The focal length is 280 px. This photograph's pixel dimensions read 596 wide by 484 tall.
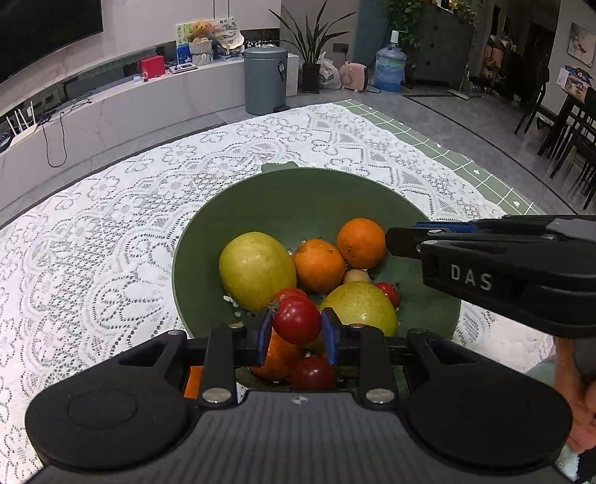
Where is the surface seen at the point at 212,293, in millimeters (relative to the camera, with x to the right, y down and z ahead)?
(-66, 34, 203)

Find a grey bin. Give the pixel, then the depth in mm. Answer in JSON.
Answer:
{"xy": [265, 80], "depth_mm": 1327}

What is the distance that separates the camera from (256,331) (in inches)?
4.33

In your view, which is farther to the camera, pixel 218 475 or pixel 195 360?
pixel 195 360

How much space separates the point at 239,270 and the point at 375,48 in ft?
8.904

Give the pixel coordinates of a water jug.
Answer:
(389, 67)

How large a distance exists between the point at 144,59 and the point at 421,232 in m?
1.786

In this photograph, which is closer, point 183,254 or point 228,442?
point 228,442

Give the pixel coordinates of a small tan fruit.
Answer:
(356, 276)

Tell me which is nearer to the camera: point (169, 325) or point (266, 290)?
point (266, 290)

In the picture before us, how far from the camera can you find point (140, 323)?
216 mm

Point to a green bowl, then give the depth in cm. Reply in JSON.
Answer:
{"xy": [298, 194], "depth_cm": 24.8}

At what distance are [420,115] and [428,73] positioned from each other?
3.464ft

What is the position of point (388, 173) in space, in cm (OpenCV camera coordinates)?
(13.2, -11.2, 39.0)

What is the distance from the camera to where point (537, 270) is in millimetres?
55

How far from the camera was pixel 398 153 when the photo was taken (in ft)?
1.443

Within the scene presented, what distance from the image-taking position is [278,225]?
25.5 cm

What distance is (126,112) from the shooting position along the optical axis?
1.154 meters

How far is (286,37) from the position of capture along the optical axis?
61.82 inches

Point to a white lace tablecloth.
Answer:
(111, 242)

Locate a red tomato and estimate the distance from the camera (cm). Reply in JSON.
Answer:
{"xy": [298, 320], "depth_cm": 14.0}

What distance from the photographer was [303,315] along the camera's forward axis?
0.141 m

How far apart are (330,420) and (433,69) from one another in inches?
124.87
